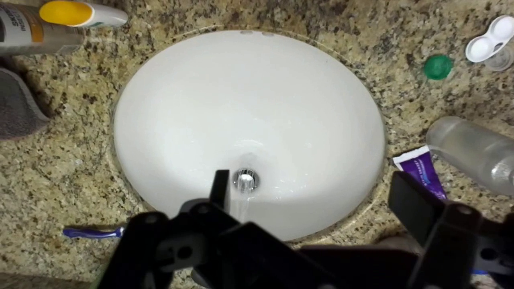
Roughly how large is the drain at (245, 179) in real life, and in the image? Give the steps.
Physical size ≈ 4.0 cm
Edges: (236, 187), (255, 172)
Apparent size = √((255 − 236)² + (187 − 172)²) = 24 px
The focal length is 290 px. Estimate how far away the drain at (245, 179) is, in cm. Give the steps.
Distance = focal length × physical size ÷ apparent size = 290 × 4.0 ÷ 24 = 48.3 cm
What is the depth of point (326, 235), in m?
0.477
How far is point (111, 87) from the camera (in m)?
0.416
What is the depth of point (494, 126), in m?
0.403
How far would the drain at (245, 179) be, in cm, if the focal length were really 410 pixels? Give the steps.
Distance = focal length × physical size ÷ apparent size = 410 × 4.0 ÷ 24 = 68.3 cm
